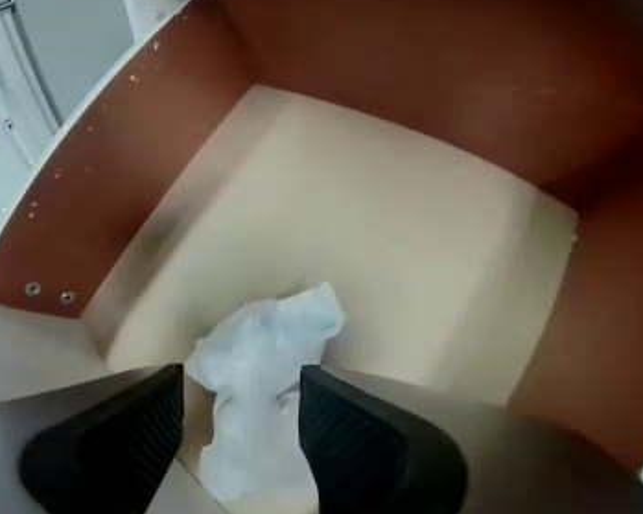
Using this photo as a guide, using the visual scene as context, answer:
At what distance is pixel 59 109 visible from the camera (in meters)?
0.290

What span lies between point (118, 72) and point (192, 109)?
62 millimetres

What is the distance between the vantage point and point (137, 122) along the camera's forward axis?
136mm

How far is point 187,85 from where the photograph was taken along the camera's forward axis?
15.4 cm

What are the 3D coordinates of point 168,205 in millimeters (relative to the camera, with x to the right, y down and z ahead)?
(-110, -37, 180)

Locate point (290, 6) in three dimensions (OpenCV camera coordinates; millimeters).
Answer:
(-10, -150, 132)

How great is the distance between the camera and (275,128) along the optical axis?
0.628 ft

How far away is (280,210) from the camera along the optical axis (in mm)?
176

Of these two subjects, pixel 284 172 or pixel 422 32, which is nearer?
pixel 422 32

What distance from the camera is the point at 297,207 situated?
0.177m

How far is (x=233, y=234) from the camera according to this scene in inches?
6.84

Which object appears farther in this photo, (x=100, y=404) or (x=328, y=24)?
(x=328, y=24)

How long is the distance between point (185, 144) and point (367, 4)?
5.91 inches

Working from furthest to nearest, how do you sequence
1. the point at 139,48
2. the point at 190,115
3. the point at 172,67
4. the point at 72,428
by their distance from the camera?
the point at 190,115 > the point at 172,67 > the point at 139,48 > the point at 72,428

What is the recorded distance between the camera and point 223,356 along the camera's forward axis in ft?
0.405

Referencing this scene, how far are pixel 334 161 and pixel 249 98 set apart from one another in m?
0.093

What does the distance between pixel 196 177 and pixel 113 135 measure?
68 mm

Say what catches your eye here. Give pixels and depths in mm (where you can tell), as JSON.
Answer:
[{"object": "wad", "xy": [260, 374], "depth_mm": 125}, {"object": "pale drawer floor", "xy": [395, 212]}]
